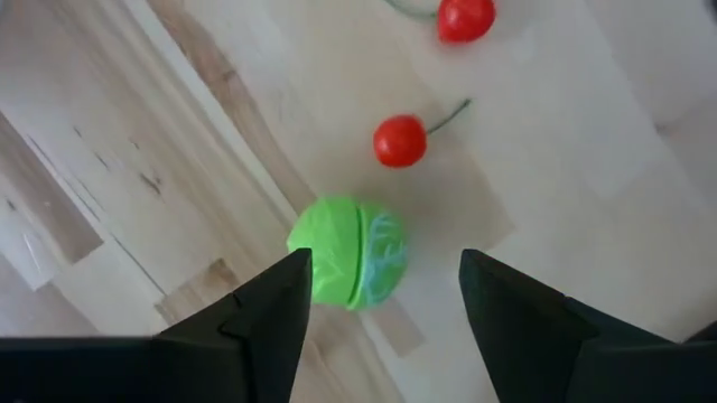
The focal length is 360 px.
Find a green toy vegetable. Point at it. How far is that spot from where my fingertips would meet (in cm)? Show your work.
Where the fingertips would meet: at (395, 268), depth: about 11.0 cm
Green toy vegetable: at (348, 252), depth: about 14.4 cm
Ahead = object depth - fingertip depth = 14.4 - 11.0 = 3.4 cm
Right of the fingertips: about -1.5 cm
Down from the fingertips: about 0.0 cm
Distance = sqrt(ahead^2 + right^2 + down^2) = sqrt(3.4^2 + (-1.5)^2 + 0.0^2) = 3.7 cm
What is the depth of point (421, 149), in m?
0.163
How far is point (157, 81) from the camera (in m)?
0.172
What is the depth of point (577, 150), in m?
0.187
